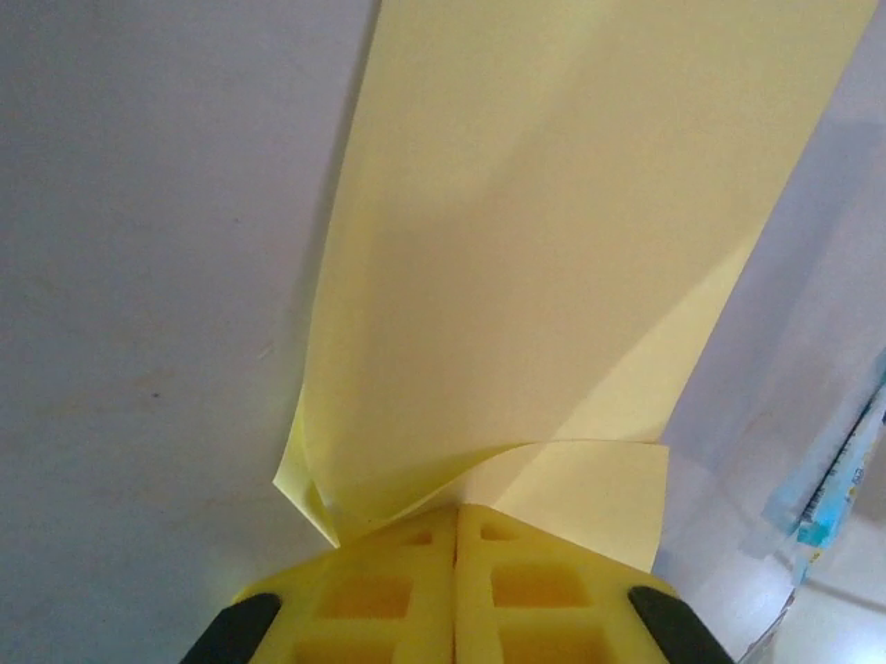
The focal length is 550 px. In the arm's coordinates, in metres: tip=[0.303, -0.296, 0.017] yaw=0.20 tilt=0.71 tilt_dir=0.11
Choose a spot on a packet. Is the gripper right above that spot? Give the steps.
Packet: pixel (838, 477)
Where the gripper would land: (452, 533)
Offset right in the image ~ 0.324 m
Offset up in the image ~ -0.186 m (as if seen from straight overhead; perspective puts the point's pixel above the landing spot)
Image right, in the arm's axes = (cos(yaw), sin(yaw)) = (cos(0.20), sin(0.20)) = (0.980, 0.199)
Image up, in the arm's axes = (-sin(yaw), cos(yaw)) = (-0.199, 0.980)
Move = offset right * image right + offset up * image up = 0.324 * (0.980, 0.199) + (-0.186) * (-0.199, 0.980) = (0.355, -0.118) m
New position = tip + move = (0.303, -0.296) + (0.355, -0.118) = (0.658, -0.414) m
Distance to move = sqrt(0.355**2 + (-0.118)**2) = 0.374 m
Lined up (within 0.02 m)? 0.374 >= 0.02, so no
